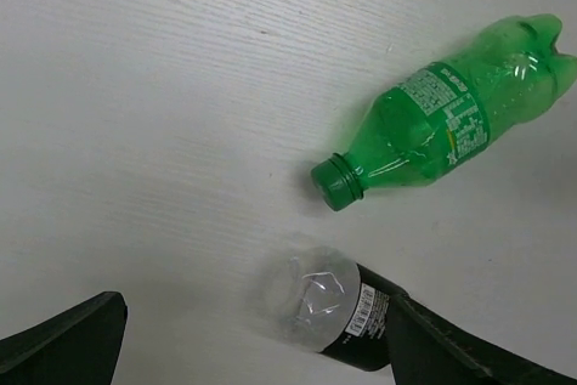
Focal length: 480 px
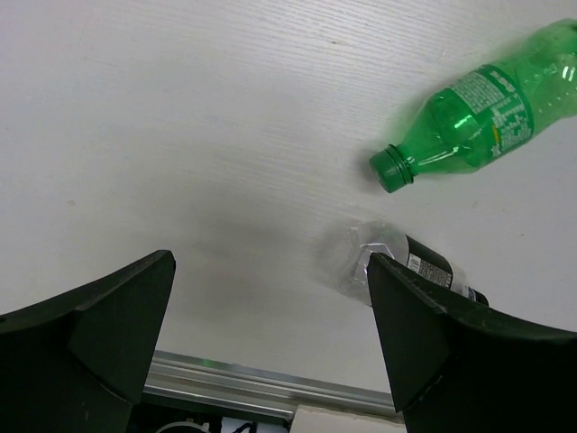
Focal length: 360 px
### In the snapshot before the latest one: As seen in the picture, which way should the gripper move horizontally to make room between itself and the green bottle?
Left

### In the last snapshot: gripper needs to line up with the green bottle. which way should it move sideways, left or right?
Right

